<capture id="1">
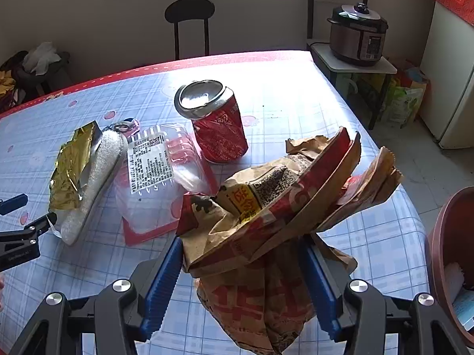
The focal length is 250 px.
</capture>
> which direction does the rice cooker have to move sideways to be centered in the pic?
left
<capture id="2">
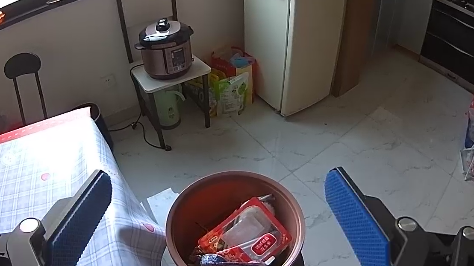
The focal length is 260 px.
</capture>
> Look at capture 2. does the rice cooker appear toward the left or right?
left
